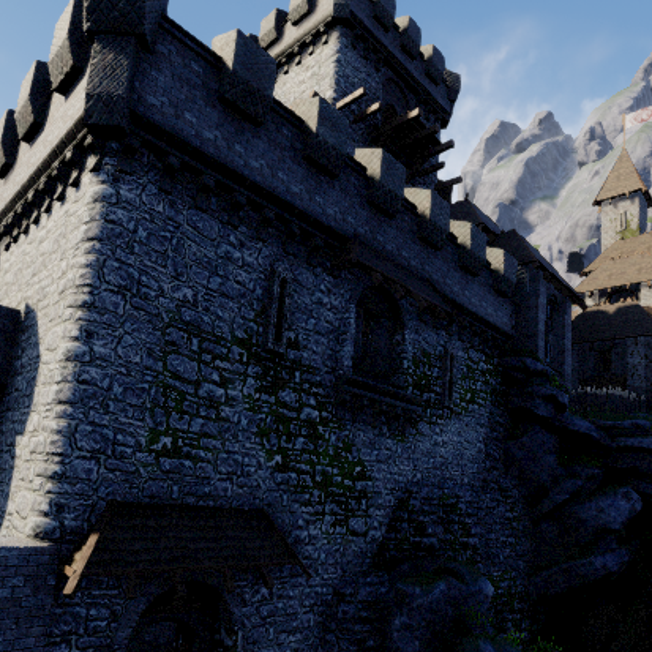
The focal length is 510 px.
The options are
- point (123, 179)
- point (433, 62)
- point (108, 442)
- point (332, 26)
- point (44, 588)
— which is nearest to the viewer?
point (44, 588)

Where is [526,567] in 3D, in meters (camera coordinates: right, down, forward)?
(8.90, 10.80, 22.02)

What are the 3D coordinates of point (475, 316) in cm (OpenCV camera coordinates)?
(630, -26, 2233)

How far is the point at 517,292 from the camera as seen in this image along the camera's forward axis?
83.1 ft

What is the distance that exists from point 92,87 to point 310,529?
12.3 metres

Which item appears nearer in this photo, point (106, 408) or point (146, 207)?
point (106, 408)

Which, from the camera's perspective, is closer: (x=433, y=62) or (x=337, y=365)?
(x=337, y=365)

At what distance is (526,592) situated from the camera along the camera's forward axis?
2164 centimetres

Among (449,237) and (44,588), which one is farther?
(449,237)

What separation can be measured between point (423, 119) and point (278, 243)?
22.3m

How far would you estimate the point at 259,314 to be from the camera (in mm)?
13918

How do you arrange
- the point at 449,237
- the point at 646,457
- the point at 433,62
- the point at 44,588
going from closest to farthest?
the point at 44,588 → the point at 449,237 → the point at 646,457 → the point at 433,62

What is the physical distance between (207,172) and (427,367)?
1105 centimetres

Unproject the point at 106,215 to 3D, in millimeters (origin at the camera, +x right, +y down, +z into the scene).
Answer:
(-4875, -2395, 11235)

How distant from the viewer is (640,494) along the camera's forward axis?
82.9ft

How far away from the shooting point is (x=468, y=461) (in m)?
21.2

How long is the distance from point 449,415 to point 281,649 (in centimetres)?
1118

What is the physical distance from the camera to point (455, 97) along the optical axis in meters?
35.0

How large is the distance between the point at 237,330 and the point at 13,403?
5939 millimetres

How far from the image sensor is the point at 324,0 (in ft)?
95.1

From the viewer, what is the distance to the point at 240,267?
1369cm

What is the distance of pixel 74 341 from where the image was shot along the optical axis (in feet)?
33.9

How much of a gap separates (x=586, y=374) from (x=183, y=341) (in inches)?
1265
